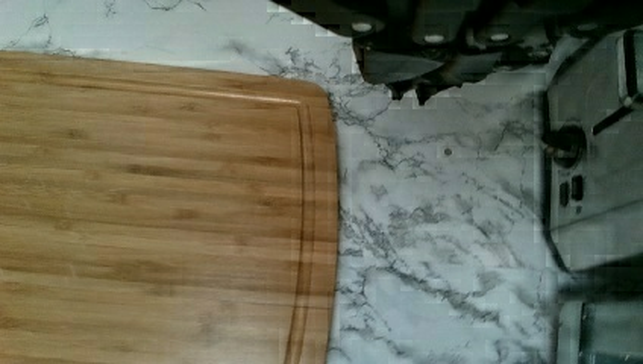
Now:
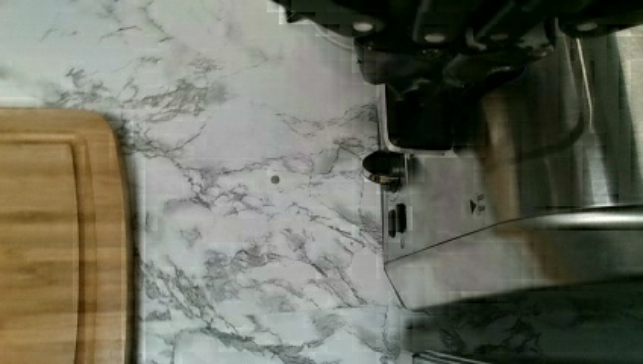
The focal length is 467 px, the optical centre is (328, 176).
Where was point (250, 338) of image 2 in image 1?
[425, 281]
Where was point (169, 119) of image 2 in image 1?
[363, 94]
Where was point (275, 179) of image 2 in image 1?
[447, 152]
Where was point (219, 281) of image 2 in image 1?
[400, 231]
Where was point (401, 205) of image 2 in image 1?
[577, 178]
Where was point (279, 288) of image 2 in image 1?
[449, 244]
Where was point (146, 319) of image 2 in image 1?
[343, 254]
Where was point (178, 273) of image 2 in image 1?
[368, 220]
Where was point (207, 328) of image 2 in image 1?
[390, 267]
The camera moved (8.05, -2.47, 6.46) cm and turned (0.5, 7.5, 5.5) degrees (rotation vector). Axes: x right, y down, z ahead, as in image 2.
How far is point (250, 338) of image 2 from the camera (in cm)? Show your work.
Match in image 1: (425, 281)
Lens distortion: small
Corrected for the turn = (425, 281) rotated by (-0.5, -7.5, -5.5) degrees = (372, 276)
Parallax in x = 372 − 250 = 122 px
Pixels from centre = 372 − 328 = 44 px
Depth = (focal length × move right − pixels from centre × move ahead) / parallax = (467 × 8.05 − 44 × 6.46) / 122 = (3759.35 − 284.24) / 122 = 3475.11 / 122 = 28.5 cm
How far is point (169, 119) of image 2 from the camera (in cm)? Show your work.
Match in image 1: (363, 94)
Lens distortion: small
Corrected for the turn = (363, 94) rotated by (-0.5, -7.5, -5.5) degrees = (294, 98)
Parallax in x = 294 − 169 = 125 px
Pixels from centre = 294 − 328 = -34 px
Depth = (focal length × move right − pixels from centre × move ahead) / parallax = (467 × 8.05 − (-34) × 6.46) / 125 = (3759.35 − (-219.64)) / 125 = 3978.99 / 125 = 31.8 cm
